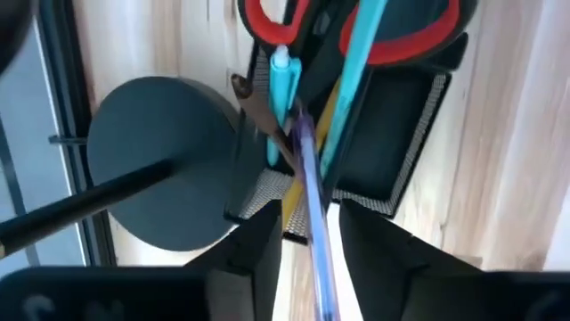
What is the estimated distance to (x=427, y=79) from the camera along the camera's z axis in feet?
0.655

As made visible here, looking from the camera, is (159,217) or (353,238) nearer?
(353,238)

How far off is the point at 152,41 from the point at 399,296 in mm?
257

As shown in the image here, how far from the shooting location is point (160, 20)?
23.2 cm

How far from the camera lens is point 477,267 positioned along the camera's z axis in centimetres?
23.6

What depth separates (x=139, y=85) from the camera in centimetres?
22.4

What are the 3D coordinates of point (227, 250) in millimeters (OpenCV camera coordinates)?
(-14, 20, 67)

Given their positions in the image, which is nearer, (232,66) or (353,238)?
(353,238)

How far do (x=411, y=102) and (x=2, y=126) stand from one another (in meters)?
0.375

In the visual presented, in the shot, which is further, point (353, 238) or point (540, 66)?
point (540, 66)

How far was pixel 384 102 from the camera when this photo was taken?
209mm

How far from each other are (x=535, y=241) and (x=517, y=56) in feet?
0.462

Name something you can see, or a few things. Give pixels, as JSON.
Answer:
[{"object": "yellow pencil", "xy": [329, 117]}, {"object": "violet-blue pen", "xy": [307, 179]}]

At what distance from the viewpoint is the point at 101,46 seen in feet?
0.813

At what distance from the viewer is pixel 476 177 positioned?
217 millimetres

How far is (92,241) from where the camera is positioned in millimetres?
289

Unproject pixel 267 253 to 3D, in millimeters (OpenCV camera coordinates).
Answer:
(-5, 23, 72)

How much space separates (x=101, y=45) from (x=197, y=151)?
0.129m
